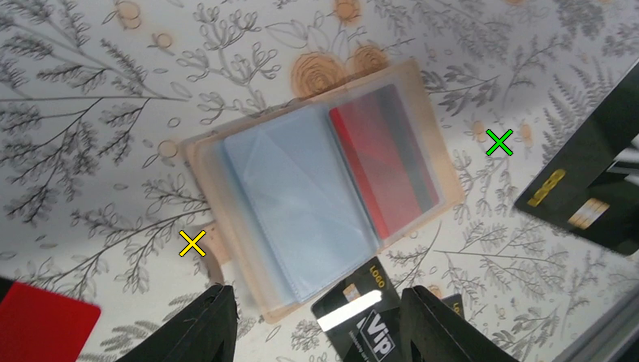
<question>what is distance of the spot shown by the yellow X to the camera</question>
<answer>17.5 cm</answer>
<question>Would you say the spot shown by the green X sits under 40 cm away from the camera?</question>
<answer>Yes</answer>
